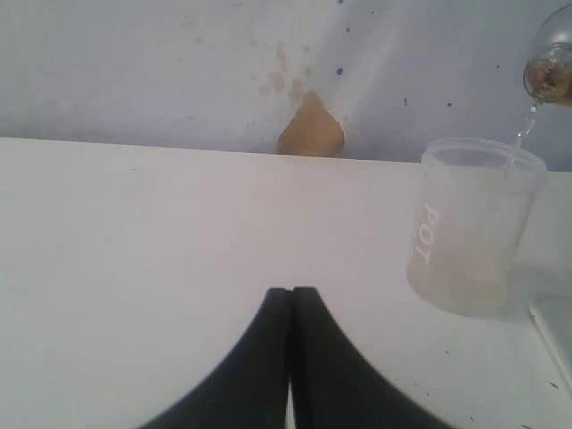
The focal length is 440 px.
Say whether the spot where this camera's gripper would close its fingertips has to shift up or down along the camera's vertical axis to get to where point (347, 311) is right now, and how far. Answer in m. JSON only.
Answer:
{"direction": "down", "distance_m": 0.071}

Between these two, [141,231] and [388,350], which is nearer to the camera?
[388,350]

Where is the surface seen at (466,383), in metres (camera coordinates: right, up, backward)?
(0.138, -0.142, -0.335)

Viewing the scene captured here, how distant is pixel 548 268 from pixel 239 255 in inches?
12.40

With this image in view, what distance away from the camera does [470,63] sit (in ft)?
2.02

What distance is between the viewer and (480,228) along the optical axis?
35.5 centimetres

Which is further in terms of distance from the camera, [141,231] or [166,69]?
[166,69]

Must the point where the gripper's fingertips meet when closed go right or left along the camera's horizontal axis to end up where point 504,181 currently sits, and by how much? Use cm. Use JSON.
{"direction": "right", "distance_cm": 16.3}

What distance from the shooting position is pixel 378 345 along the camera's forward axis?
1.183ft

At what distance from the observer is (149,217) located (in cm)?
49.9

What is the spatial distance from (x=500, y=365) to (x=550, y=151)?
1.550ft

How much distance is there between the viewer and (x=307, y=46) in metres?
0.61

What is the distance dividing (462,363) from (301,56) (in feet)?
1.44

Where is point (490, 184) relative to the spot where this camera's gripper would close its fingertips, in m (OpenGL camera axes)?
(0.155, 0.040, -0.218)

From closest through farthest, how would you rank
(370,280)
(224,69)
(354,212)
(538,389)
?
(538,389) → (370,280) → (354,212) → (224,69)

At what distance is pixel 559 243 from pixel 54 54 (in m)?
0.69

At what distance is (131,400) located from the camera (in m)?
0.31

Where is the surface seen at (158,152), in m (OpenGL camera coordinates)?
(-0.188, 0.063, -0.659)

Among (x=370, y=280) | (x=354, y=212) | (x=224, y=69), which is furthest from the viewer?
(x=224, y=69)

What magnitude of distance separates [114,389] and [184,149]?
1.353 ft

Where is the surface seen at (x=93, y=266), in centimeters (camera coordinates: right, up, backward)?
(-18.2, -6.9, -42.3)

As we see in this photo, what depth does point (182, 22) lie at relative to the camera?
0.59 m

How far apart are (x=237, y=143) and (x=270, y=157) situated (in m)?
0.07

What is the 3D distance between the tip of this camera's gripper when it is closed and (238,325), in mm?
264

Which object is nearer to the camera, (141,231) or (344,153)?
(141,231)

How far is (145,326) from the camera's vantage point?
0.37 metres

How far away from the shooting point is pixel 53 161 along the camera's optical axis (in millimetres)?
606
